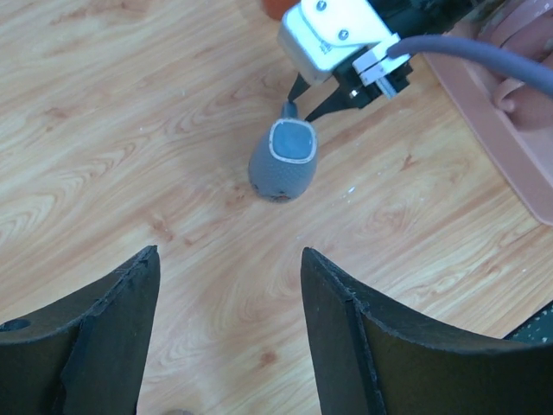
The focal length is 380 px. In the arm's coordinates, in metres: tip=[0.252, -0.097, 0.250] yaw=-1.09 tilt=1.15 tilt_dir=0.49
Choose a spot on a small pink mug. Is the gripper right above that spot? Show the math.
Small pink mug: pixel (535, 112)
Where the gripper would land: (231, 287)
Error right in the picture: about 0.303 m
Error up in the picture: about 0.171 m
Picture right, in the arm's axes = (cos(yaw), sin(yaw)) = (cos(-1.09), sin(-1.09)) = (0.462, -0.887)
Picture up, in the arm's axes = (-sin(yaw), cos(yaw)) = (0.887, 0.462)
Move = error right * picture right + error up * picture up = 0.303 * (0.462, -0.887) + 0.171 * (0.887, 0.462) = (0.292, -0.190) m
Goal = tip + move = (0.252, -0.097) + (0.292, -0.190) = (0.544, -0.287) m
Length of the move = sqrt(0.292^2 + (-0.190)^2) = 0.348 m
Lined up (within 0.02 m)? 0.348 >= 0.02, so no
